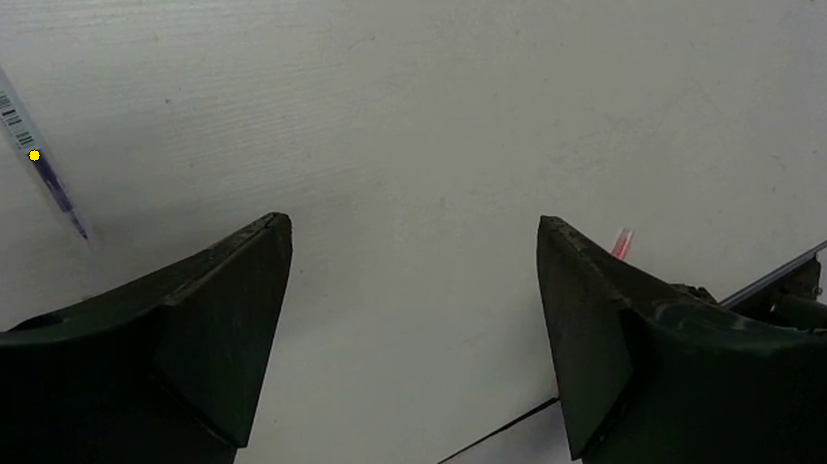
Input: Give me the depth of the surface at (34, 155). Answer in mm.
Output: 231 mm
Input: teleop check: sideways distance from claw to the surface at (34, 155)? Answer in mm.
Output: 166 mm left
